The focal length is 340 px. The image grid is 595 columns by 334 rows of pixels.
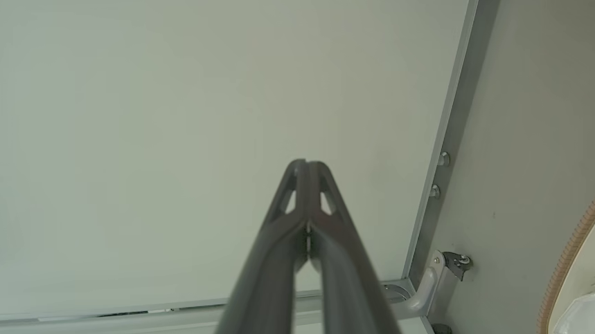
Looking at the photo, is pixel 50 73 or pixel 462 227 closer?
pixel 50 73

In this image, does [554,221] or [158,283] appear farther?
[158,283]

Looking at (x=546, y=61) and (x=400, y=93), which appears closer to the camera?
(x=546, y=61)

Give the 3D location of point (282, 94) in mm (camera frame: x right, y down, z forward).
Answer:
(-30, -149, 706)

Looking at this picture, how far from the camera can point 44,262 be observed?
83.7 cm

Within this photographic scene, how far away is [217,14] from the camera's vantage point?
0.620 meters

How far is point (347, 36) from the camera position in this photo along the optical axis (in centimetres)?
66.2

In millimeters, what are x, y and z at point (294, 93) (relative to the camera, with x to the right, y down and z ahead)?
(-6, -152, 707)

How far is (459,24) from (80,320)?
115.0cm

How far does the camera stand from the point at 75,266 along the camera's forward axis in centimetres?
85.7

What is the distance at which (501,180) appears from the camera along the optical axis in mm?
718

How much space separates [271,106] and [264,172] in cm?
15.8

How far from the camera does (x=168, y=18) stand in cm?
61.3

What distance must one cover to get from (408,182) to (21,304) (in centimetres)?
106.8

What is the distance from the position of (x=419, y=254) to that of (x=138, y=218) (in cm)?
77.5

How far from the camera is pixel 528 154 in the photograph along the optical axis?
0.644 m

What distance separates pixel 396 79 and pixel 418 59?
56mm

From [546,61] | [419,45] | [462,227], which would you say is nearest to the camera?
[546,61]

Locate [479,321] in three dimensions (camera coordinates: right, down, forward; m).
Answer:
(0.433, 0.367, 0.809)

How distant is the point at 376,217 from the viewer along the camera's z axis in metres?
0.897

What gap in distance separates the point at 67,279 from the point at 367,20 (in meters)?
0.943

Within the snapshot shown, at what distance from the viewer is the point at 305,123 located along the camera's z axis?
29.22 inches

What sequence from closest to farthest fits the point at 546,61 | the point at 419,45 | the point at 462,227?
the point at 546,61 → the point at 419,45 → the point at 462,227
